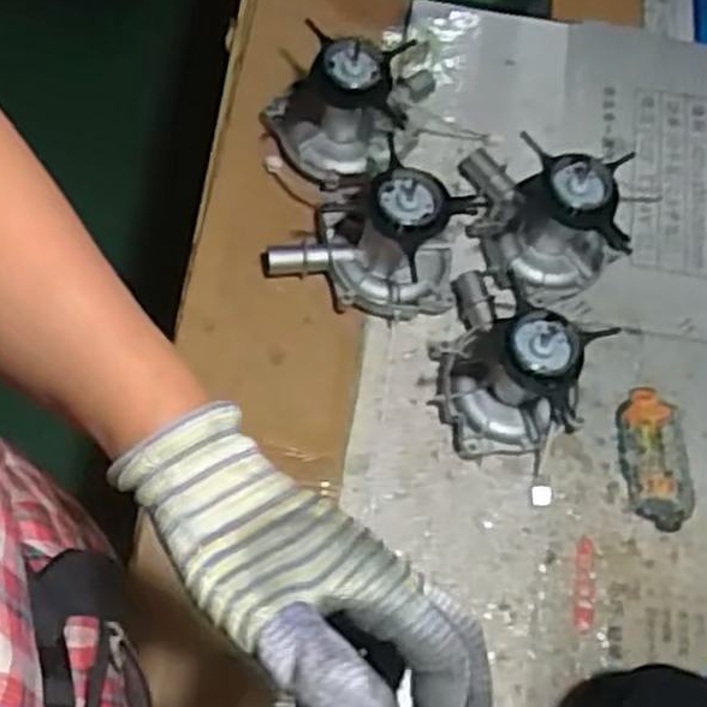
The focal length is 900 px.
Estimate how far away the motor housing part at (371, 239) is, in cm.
73.0
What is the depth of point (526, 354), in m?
0.65
